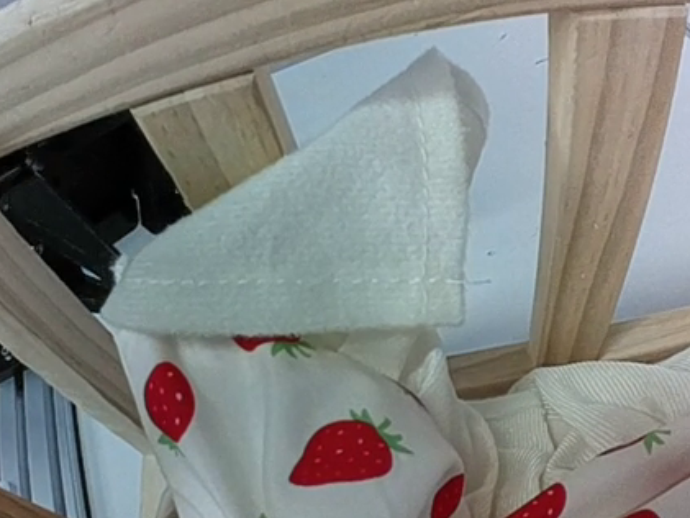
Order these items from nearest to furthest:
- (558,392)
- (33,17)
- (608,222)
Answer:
1. (33,17)
2. (608,222)
3. (558,392)

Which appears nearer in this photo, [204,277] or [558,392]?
[204,277]

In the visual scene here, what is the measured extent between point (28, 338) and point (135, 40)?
10.3 centimetres

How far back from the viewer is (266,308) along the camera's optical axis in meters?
0.12

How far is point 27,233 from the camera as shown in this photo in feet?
0.65

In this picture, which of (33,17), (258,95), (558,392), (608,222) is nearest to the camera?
(33,17)

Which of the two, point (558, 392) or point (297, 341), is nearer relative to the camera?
point (297, 341)

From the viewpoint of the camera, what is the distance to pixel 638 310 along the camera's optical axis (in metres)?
0.34

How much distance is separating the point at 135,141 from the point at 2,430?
279 millimetres

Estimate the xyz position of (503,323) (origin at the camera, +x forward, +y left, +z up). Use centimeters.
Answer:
(35.9, -10.5, -4.1)

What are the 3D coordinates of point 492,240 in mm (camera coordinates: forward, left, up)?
(403, -107, 15)

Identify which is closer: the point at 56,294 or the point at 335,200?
the point at 335,200

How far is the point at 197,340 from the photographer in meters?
0.12

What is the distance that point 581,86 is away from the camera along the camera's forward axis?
4.47 inches

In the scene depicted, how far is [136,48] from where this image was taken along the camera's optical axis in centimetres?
9.4

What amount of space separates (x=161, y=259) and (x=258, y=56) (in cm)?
5.0

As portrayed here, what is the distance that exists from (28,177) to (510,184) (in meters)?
0.35

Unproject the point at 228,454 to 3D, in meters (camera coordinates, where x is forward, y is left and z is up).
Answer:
(0.118, 0.026, -0.043)

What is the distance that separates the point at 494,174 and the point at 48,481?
1.350 feet

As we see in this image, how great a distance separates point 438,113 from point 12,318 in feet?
0.42

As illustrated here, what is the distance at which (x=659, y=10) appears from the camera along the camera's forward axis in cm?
10.0

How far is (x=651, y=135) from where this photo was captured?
12.5 centimetres

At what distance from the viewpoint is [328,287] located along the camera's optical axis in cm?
12.3
